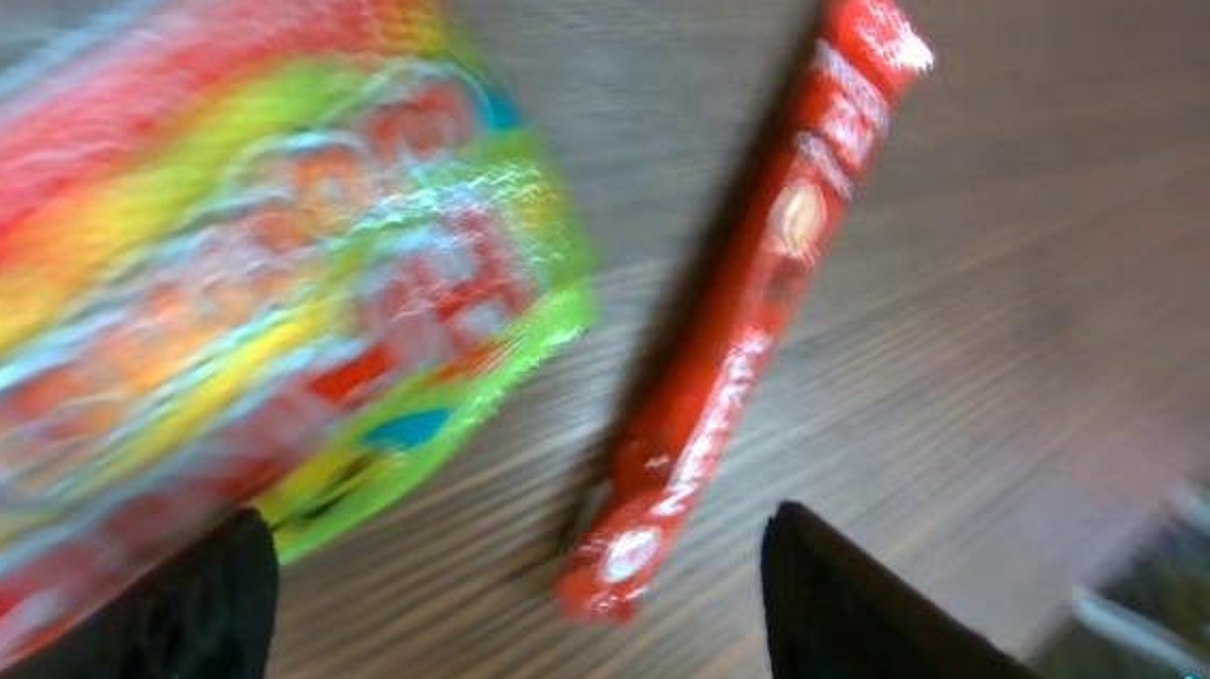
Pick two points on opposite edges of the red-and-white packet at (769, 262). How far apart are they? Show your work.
Physical span ≈ 15.5 cm
Edge pixels: (599, 619), (893, 3)
Span in the image = √((893 - 599)² + (619 - 3)²) = 683 px
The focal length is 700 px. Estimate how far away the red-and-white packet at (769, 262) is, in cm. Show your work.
Distance = focal length × physical span / span in the image = 700 × 15.5 / 683 = 15.9 cm
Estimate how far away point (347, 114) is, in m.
0.075
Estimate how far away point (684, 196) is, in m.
0.146
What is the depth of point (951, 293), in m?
0.223
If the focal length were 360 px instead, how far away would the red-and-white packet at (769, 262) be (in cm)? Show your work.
Distance = focal length × physical span / span in the image = 360 × 15.5 / 683 = 8.2 cm
